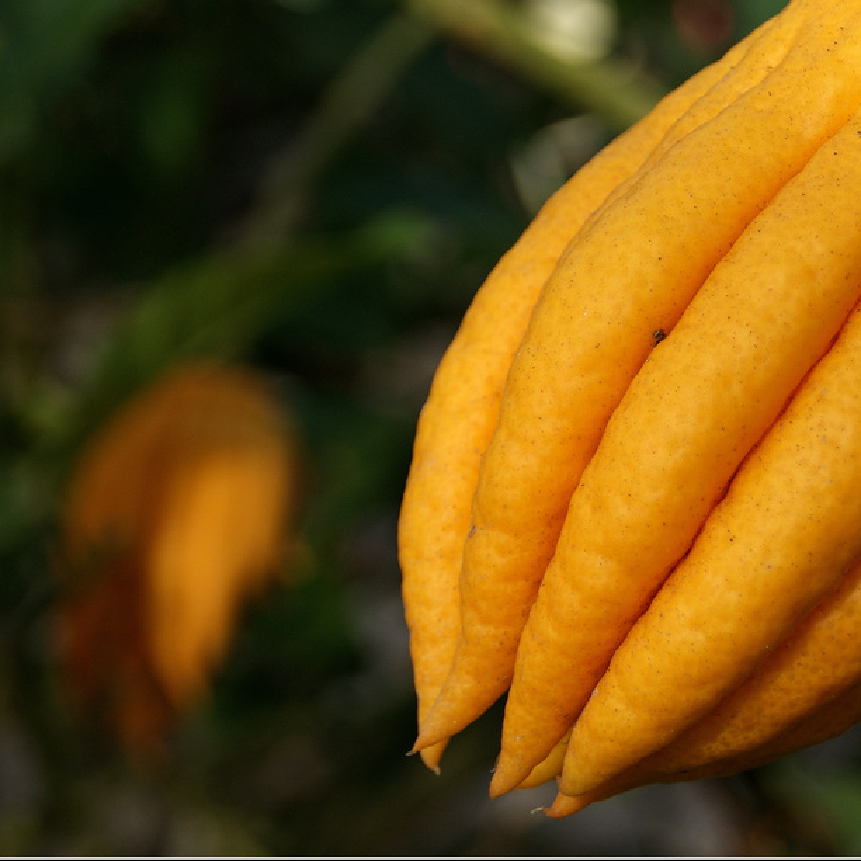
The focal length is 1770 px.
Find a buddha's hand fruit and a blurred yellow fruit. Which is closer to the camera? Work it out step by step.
Buddha's hand fruit: pixel (808, 368), depth ≈ 29.1 cm
Blurred yellow fruit: pixel (170, 541), depth ≈ 56.2 cm
Comparison: 29.1 < 56.2
Answer: buddha's hand fruit
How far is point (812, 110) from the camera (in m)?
0.30
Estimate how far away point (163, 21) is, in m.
0.81
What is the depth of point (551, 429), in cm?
29.1
